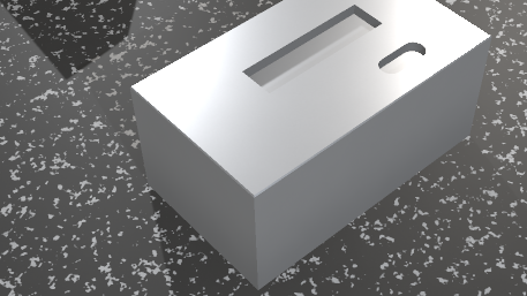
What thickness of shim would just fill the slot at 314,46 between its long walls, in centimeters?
1.6cm
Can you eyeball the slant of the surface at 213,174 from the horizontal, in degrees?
90°
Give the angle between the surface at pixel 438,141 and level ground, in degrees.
90°
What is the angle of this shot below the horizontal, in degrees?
48°
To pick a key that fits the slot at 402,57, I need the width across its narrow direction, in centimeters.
1.0cm
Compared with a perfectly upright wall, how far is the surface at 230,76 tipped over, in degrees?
90°
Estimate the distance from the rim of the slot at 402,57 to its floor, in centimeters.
0.5cm
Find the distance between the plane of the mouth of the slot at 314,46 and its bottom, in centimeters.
0.5cm
